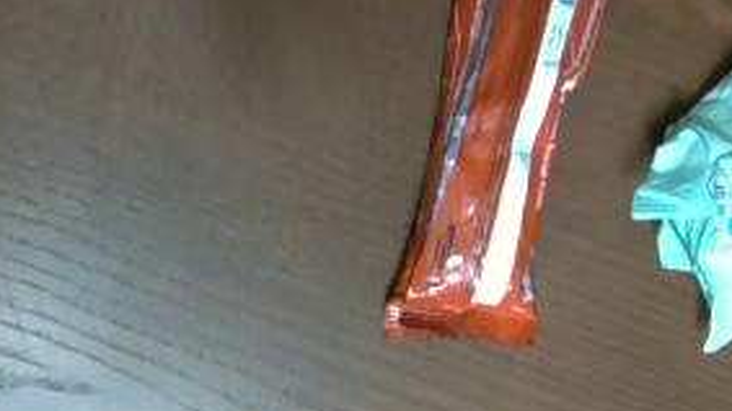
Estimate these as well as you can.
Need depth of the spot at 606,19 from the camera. 11.7 in
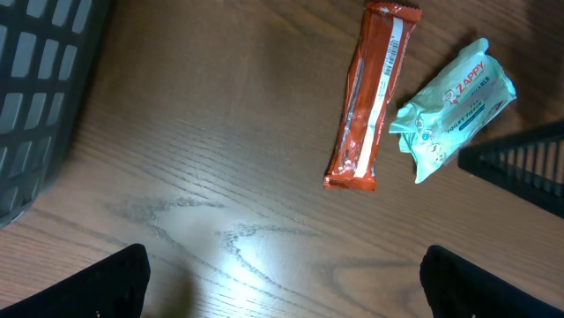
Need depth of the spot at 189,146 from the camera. 11.0 in
